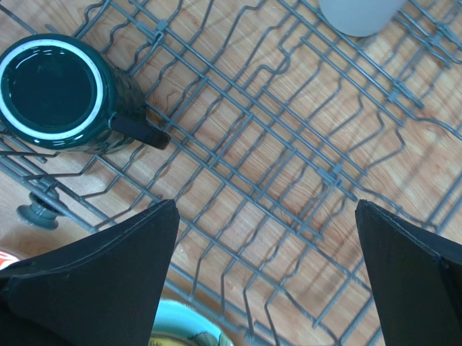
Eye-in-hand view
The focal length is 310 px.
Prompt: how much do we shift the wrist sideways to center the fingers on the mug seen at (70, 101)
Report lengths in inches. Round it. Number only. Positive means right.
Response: -5

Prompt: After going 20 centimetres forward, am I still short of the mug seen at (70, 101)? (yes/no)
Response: no

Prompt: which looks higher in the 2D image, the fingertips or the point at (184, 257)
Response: the fingertips

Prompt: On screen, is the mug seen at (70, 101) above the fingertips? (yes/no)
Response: yes

